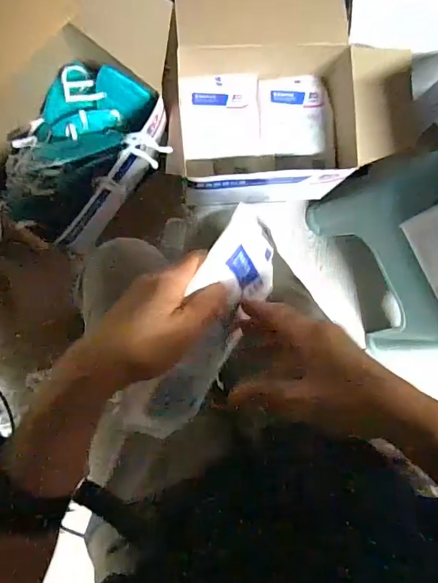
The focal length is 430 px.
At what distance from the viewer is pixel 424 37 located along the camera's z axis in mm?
640

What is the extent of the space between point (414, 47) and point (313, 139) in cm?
19.0

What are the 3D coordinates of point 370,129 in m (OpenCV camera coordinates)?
(0.227, -0.242, 0.636)

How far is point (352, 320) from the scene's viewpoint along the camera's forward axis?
0.976m

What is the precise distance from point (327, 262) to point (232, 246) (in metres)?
0.671

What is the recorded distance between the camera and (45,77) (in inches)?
26.33

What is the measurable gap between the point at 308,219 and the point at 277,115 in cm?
30.0

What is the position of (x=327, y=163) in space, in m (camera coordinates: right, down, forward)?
(0.180, -0.214, 0.707)

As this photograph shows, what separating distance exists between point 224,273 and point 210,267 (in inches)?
0.60

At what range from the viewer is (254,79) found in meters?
0.716

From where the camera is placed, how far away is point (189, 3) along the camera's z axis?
2.309 feet

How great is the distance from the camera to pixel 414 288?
76.2cm

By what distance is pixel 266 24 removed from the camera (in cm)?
71.7

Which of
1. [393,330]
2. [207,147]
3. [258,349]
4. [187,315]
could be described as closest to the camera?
[187,315]

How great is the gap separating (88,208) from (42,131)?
7.94 inches

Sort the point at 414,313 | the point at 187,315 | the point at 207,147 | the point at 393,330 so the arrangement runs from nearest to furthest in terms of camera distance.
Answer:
the point at 187,315 < the point at 207,147 < the point at 414,313 < the point at 393,330

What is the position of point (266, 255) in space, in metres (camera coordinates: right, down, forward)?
(0.043, -0.032, 0.383)

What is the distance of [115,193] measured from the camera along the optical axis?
625 mm

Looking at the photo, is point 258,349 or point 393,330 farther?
point 393,330

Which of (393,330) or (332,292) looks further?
(332,292)

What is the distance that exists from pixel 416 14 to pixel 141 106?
0.437m

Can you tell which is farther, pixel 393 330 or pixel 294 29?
pixel 393 330

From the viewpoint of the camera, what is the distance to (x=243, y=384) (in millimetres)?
405
